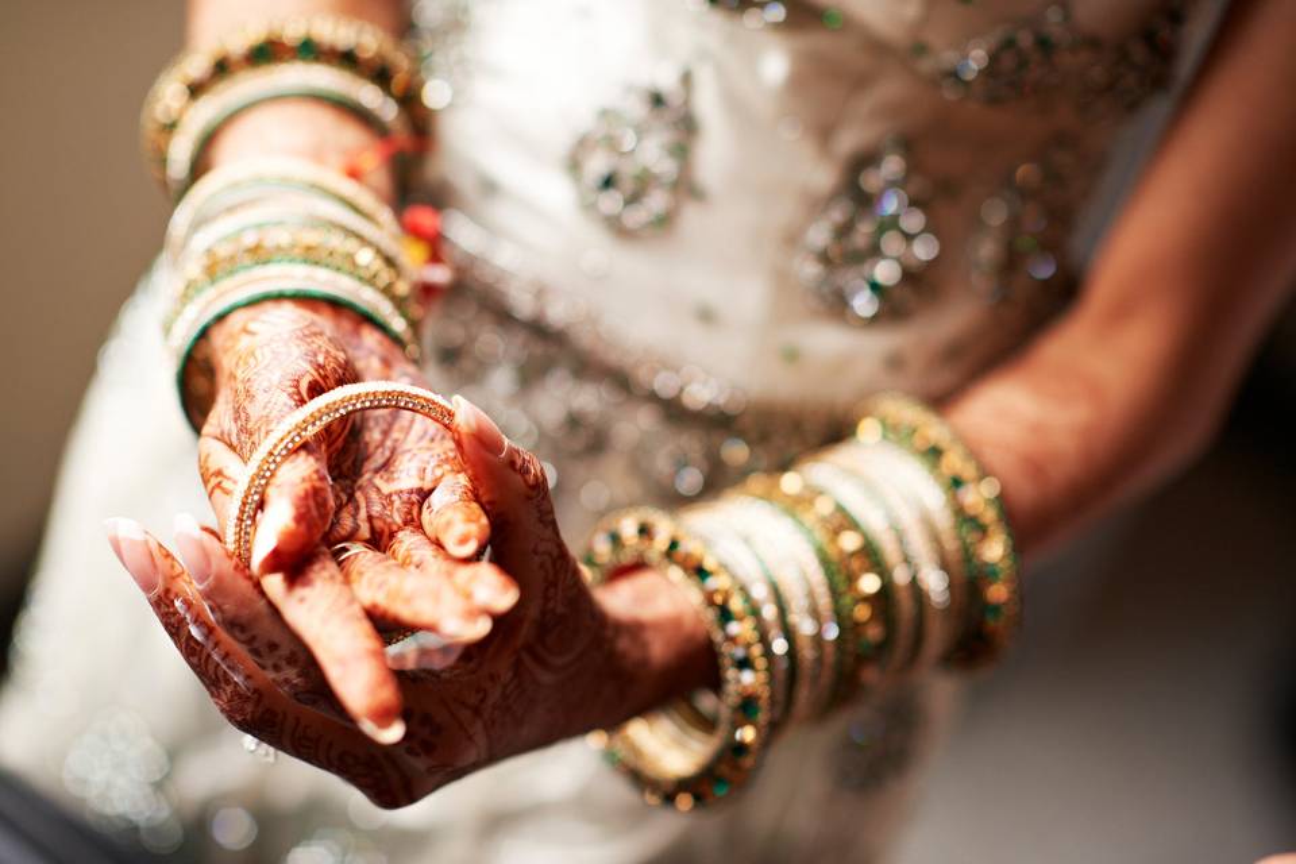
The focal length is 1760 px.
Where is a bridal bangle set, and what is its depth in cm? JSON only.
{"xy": [817, 593], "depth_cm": 45.7}
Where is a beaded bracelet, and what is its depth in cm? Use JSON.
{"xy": [739, 655], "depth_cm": 44.1}
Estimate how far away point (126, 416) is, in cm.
61.7
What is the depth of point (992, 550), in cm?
48.8
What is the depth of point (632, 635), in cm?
42.3
